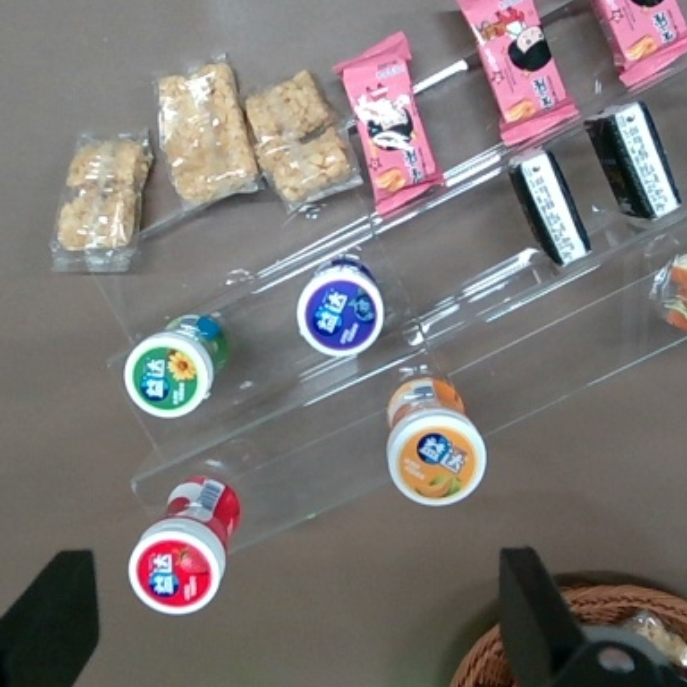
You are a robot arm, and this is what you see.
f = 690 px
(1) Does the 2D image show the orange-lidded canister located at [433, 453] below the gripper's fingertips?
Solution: no
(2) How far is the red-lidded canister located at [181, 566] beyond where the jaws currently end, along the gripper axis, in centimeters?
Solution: 23.4
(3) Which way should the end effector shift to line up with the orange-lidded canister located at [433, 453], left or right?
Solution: right
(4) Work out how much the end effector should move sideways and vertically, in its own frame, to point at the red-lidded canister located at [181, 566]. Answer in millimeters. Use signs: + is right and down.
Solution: -89, 123
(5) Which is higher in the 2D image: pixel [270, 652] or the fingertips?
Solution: the fingertips
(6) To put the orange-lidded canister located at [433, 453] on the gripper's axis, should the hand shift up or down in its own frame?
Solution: down
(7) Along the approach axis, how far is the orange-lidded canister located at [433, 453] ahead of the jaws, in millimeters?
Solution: 226
